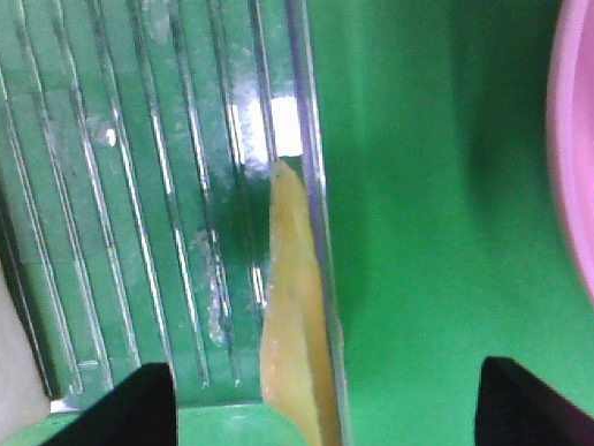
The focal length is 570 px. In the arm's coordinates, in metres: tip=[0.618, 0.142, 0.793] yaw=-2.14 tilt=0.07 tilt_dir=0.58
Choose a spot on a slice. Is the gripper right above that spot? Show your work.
Slice: pixel (1, 398)
Spot straight below the gripper: (332, 289)
Gap right in the picture ~ -0.098 m
Gap up in the picture ~ -0.031 m
Picture right, in the arm's axes = (cos(yaw), sin(yaw)) = (cos(-2.14), sin(-2.14)) = (-0.539, -0.842)
Picture up, in the arm's axes = (-sin(yaw), cos(yaw)) = (0.842, -0.539)
Move = gap right * picture right + gap up * picture up = -0.098 * (-0.539, -0.842) + (-0.031) * (0.842, -0.539) = (0.027, 0.099) m
Target = tip + move = (0.618, 0.142) + (0.027, 0.099) = (0.645, 0.241) m
Distance to move = sqrt(0.027**2 + 0.099**2) = 0.103 m
Lined up (within 0.02 m)? 0.103 >= 0.02, so no
